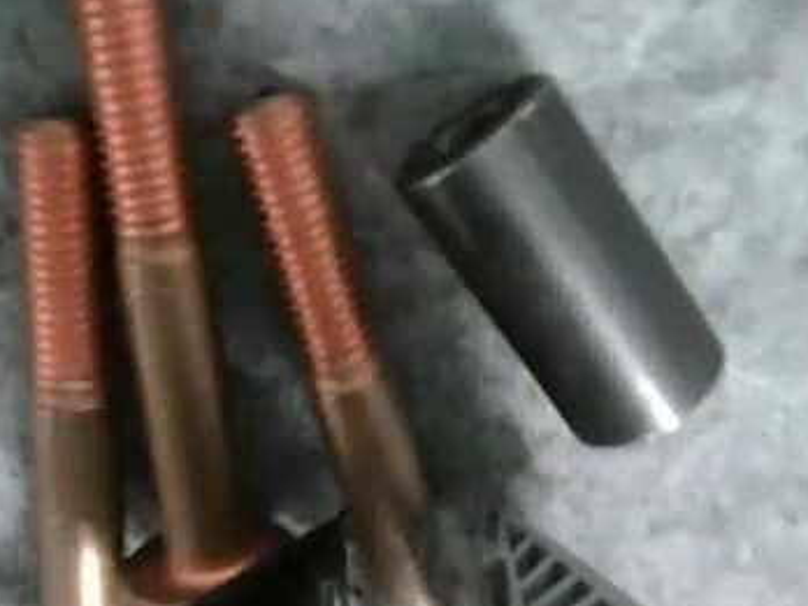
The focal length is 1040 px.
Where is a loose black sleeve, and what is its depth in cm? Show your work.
Location: (563, 261)
Opposite edges: (457, 110), (678, 426)
Apparent size = sqrt((678 - 457)^2 + (426 - 110)^2) = 386 px
True size: about 3.9 cm
Distance = focal length * true size / apparent size = 1040 * 3.9 / 386 = 10.5 cm
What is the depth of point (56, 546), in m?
0.118
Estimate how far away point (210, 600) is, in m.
0.109
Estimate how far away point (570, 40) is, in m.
0.105
